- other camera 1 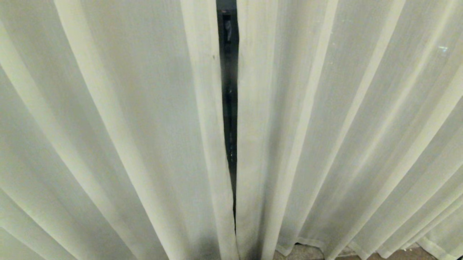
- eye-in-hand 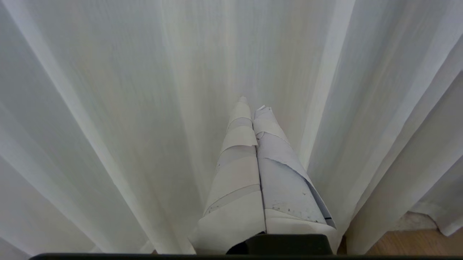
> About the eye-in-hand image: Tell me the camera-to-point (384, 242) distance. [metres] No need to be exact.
0.86
